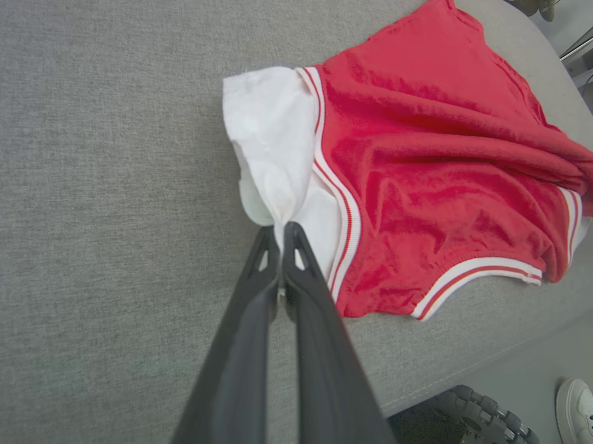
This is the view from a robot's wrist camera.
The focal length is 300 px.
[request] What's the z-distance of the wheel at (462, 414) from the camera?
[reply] 0.480 metres
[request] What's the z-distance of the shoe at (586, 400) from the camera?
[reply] 0.795 metres
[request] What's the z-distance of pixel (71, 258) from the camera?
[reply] 0.131 metres
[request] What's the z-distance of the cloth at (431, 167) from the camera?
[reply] 0.237 metres
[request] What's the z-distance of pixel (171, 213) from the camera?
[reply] 0.154 metres
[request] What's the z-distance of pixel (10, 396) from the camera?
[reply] 0.113 metres
